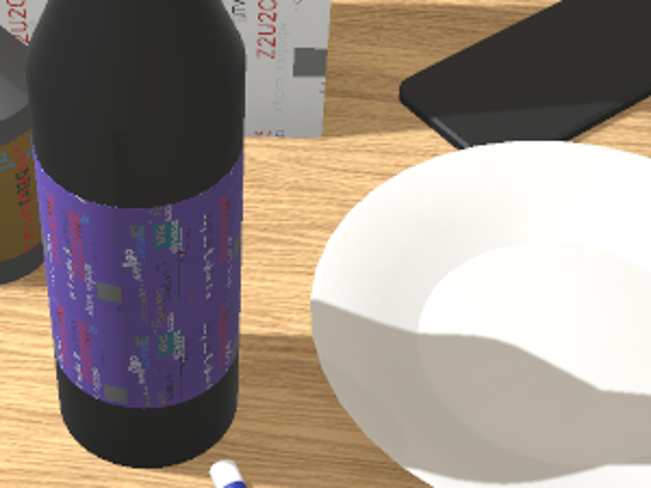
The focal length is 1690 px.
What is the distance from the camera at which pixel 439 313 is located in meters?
0.751

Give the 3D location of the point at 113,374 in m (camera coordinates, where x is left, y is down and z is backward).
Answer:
(0.081, 0.050, -0.645)

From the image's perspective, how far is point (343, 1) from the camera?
0.909m

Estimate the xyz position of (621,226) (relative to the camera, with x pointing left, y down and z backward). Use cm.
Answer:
(-13.5, -0.8, -78.7)

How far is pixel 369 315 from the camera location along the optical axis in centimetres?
73.6

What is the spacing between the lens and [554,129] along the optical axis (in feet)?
2.732

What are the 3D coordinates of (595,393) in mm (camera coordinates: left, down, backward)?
(-114, 63, -723)

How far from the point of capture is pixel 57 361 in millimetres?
674

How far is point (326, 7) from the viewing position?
77.5cm

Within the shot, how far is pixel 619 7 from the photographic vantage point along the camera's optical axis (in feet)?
2.958

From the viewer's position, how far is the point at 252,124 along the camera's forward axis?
824 millimetres

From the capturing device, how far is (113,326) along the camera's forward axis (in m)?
0.625
